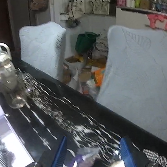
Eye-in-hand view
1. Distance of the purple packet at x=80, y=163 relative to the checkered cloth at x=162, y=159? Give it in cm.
Somewhere around 17.5 cm.
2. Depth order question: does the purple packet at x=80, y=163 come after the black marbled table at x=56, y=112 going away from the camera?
no
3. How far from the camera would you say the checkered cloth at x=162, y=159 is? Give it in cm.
Roughly 23.2 cm from the viewpoint.
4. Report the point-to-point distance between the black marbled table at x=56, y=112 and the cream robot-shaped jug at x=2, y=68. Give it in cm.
Just about 26.5 cm.
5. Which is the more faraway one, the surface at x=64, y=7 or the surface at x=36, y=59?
The surface at x=64, y=7 is deeper.
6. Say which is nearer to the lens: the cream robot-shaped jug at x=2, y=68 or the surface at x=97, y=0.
That's the cream robot-shaped jug at x=2, y=68.
